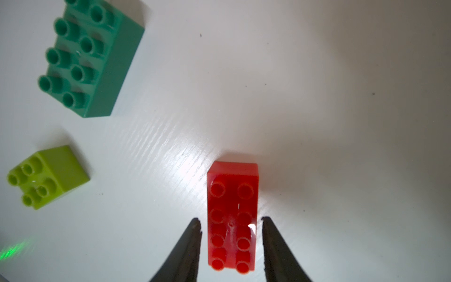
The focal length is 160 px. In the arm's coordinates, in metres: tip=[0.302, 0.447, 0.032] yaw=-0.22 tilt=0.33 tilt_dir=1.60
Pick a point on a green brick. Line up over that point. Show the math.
Green brick: pixel (90, 58)
Where the gripper would land: (228, 229)
Offset right in the image ~ -0.084 m
Offset up in the image ~ 0.095 m
Image right, in the arm's axes = (cos(yaw), sin(yaw)) = (cos(-0.22), sin(-0.22)) = (0.976, -0.218)
Image up, in the arm's axes = (-sin(yaw), cos(yaw)) = (0.218, 0.976)
Move = offset right * image right + offset up * image up = -0.084 * (0.976, -0.218) + 0.095 * (0.218, 0.976) = (-0.061, 0.111) m
New position = tip + move = (0.302, 0.447) + (-0.061, 0.111) = (0.241, 0.558) m
Length of the move = sqrt((-0.061)**2 + 0.111**2) = 0.127 m
Already lined up (within 0.02 m)? 0.127 >= 0.02, so no
